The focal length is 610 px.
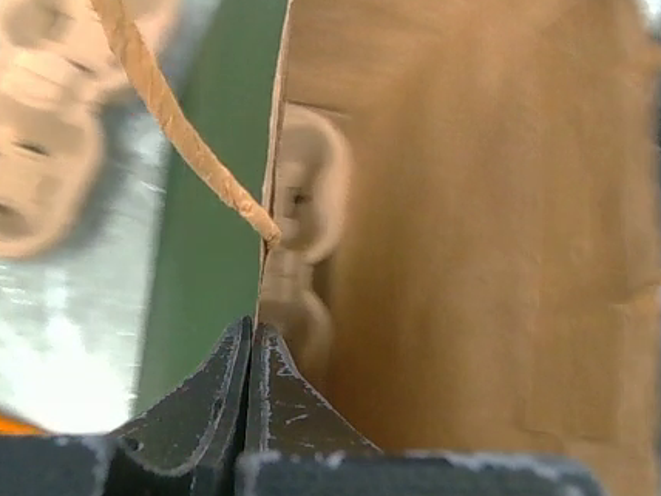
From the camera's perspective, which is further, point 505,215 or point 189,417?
point 505,215

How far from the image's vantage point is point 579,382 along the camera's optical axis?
194 millimetres

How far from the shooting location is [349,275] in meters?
0.355

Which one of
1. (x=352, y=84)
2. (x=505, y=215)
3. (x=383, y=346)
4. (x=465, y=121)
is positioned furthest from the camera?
(x=352, y=84)

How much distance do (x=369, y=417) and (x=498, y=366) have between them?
0.097 m

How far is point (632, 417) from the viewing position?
178mm

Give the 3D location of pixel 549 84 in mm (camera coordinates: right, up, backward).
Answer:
(81, 61, -233)

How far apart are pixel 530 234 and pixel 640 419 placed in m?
0.076

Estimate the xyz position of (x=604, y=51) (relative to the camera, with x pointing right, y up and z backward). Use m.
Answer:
(0.092, 0.066, -0.213)

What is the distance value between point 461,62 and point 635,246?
0.425ft

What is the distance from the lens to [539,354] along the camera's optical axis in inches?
8.35

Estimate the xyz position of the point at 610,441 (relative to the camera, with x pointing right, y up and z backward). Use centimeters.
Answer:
(8.2, -5.7, -18.2)

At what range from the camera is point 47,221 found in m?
0.333

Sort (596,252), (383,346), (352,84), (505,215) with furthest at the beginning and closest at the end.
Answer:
(352,84) > (383,346) > (505,215) > (596,252)

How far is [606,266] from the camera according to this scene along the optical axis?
0.195 meters

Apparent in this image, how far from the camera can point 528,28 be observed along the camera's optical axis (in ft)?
0.804

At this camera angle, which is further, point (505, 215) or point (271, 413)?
point (505, 215)

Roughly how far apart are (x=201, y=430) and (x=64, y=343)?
0.332m

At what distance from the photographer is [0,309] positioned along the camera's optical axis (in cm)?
36.7

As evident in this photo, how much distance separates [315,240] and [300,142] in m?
0.061

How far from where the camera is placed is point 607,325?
0.621 feet

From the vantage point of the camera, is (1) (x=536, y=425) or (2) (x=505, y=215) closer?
(1) (x=536, y=425)

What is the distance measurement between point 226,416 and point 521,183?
0.597ft
